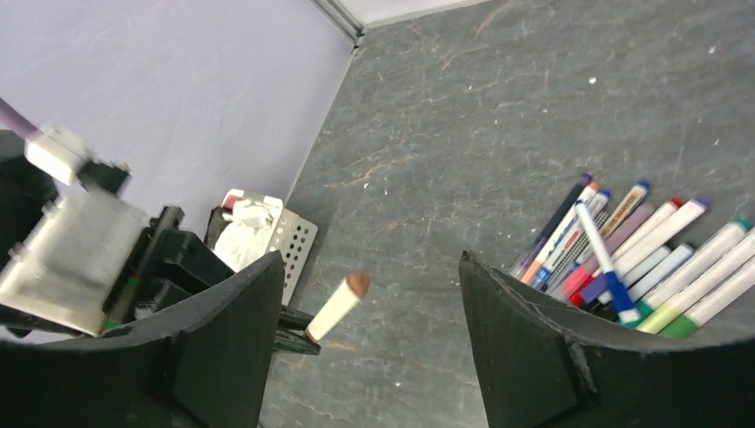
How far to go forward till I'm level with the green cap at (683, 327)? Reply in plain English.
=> Approx. 35 millimeters.
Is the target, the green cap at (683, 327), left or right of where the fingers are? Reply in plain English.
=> Right.
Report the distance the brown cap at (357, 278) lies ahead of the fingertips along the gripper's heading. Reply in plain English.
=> 14 millimeters more.
